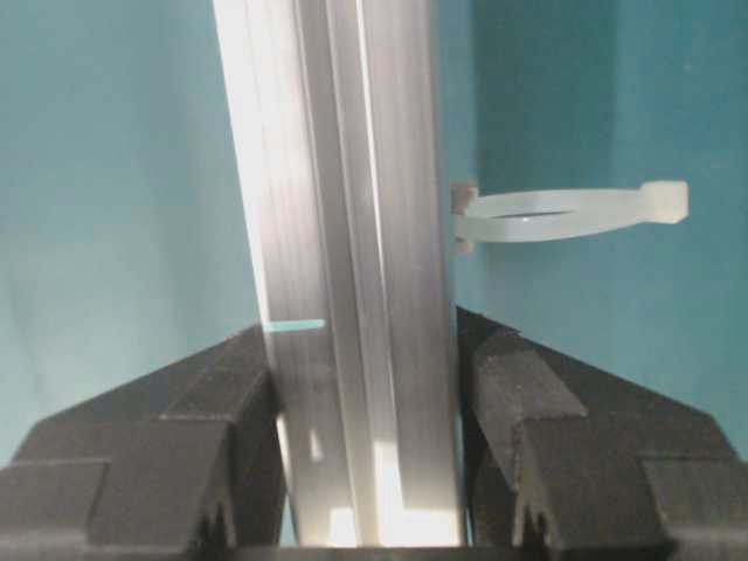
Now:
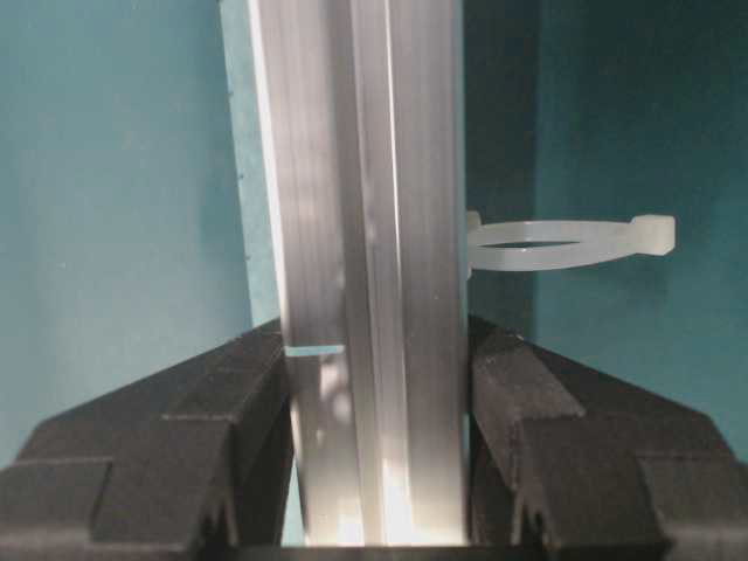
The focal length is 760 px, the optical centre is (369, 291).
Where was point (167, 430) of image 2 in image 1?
on the gripper
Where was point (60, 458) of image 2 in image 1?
on the gripper
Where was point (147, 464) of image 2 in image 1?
on the gripper
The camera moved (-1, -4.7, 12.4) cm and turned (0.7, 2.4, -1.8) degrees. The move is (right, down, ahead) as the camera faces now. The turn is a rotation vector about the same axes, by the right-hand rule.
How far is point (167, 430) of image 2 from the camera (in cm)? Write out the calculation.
In image 1: it moves with the camera, so can't triangulate
Estimated depth ≈ 8.2 cm
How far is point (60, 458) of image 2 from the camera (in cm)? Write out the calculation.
In image 1: it moves with the camera, so can't triangulate
Estimated depth ≈ 7.7 cm
